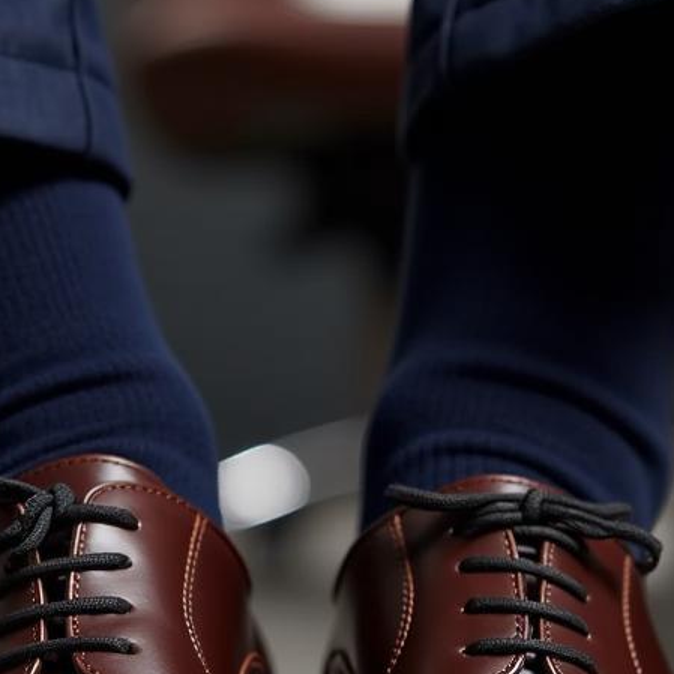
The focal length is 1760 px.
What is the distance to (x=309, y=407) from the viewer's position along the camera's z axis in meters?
3.34

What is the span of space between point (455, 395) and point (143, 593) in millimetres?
137

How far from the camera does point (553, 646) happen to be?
1.59ft

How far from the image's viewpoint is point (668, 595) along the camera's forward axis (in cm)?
166

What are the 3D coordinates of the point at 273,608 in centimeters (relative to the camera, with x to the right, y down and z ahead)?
(-6, 24, 157)

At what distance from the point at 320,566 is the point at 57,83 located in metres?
1.44

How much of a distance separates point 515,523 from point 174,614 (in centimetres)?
10

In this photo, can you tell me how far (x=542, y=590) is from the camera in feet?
1.65

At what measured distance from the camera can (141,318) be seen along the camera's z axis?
22.6 inches

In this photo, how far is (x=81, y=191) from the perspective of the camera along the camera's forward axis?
0.56 meters

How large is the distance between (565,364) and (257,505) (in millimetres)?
1355

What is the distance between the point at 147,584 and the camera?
49cm

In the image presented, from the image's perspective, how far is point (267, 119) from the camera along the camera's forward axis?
5.83ft

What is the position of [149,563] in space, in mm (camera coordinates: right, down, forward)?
(-53, 64, 495)

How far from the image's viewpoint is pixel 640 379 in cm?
59

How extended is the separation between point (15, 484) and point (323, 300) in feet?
9.34

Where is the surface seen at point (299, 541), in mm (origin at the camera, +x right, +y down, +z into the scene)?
(-46, 249, 2143)

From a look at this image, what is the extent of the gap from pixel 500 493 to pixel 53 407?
0.14 m
